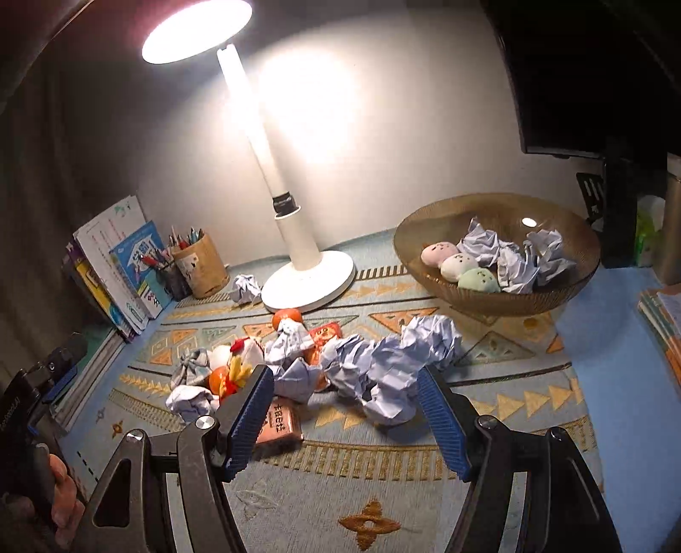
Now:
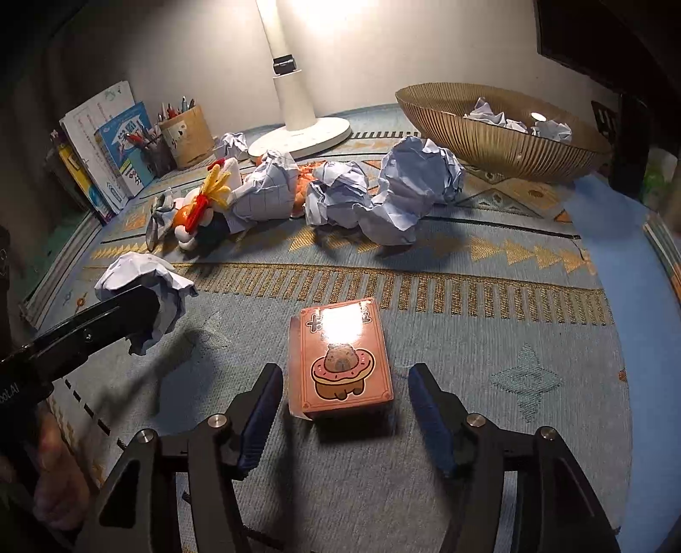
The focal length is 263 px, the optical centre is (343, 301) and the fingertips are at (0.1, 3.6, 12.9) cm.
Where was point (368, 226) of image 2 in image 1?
[369, 414]
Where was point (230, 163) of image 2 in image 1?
[248, 346]
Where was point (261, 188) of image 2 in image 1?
[282, 376]
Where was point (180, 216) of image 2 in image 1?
[212, 384]
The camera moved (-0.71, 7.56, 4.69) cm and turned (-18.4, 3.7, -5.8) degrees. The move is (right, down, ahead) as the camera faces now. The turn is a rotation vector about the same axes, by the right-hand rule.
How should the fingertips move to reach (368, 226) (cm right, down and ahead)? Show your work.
Match in image 1: (369, 414)
Lens distortion: too large to triangulate
Depth ≈ 16.0 cm
Right of the camera ≈ 1.6 cm
Down from the camera ≈ -4.7 cm
From the fingertips = (right, down, depth) - fingertips = (1.6, -4.7, 16.0) - (0.1, 3.6, 12.9) = (1.5, -8.3, 3.1) cm
Is that point where the fingertips would close? no
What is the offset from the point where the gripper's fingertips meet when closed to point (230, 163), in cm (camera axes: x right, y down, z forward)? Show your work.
Match in image 1: (248, 346)
Lens distortion: too large to triangulate
Depth ≈ 18.6 cm
Right of the camera ≈ -9.7 cm
Down from the camera ≈ -11.8 cm
From the fingertips = (right, down, depth) - fingertips = (-9.7, -11.8, 18.6) - (0.1, 3.6, 12.9) = (-9.8, -15.4, 5.7) cm
Is that point where the fingertips would close? no
